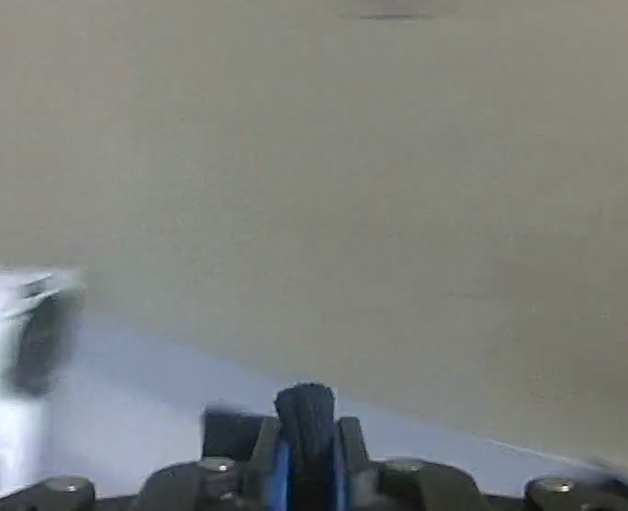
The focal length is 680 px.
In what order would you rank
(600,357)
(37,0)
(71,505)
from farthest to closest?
(37,0) → (600,357) → (71,505)

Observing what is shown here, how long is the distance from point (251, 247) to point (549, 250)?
0.185m

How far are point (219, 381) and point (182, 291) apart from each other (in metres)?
0.088

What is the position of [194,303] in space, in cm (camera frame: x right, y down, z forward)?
(-8.1, 3.2, 46.8)

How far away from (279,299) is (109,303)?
0.153 meters

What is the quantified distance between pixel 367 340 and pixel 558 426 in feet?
0.394

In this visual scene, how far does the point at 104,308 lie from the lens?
0.504 metres

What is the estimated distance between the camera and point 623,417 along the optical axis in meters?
0.318

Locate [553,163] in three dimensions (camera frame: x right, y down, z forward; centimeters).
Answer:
(10.7, -4.3, 30.0)

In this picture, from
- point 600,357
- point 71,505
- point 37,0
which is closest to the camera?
point 71,505

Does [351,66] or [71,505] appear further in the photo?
[351,66]

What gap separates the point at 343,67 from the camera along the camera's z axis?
0.347 metres

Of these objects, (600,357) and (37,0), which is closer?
(600,357)

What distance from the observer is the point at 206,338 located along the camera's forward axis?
455 millimetres

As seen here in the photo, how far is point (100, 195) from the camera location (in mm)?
485

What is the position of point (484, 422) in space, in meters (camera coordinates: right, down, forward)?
(0.093, 0.090, 0.366)

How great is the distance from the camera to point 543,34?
0.918 feet

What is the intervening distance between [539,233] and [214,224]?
8.14 inches

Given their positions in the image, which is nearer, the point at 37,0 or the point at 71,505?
the point at 71,505

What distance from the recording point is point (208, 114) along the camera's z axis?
1.336 feet

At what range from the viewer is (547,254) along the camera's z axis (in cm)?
31.7

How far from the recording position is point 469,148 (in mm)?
323

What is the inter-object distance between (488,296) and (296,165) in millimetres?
127
